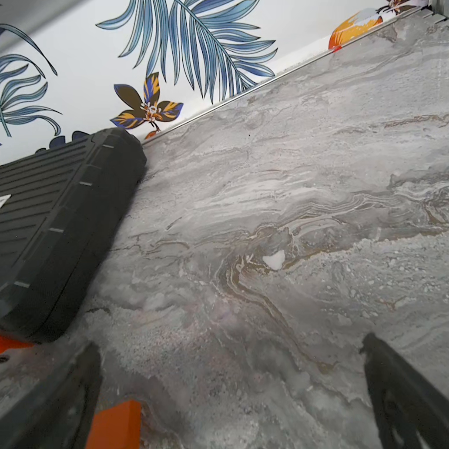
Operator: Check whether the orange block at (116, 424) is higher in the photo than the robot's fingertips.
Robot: No.
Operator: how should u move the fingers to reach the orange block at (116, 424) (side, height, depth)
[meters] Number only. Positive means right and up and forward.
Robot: [-0.090, -0.155, +0.059]
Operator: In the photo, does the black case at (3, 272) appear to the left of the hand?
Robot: Yes.
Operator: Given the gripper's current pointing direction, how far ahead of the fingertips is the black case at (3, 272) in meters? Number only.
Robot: 0.169
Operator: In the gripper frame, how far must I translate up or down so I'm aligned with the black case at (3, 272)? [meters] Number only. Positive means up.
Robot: -0.115
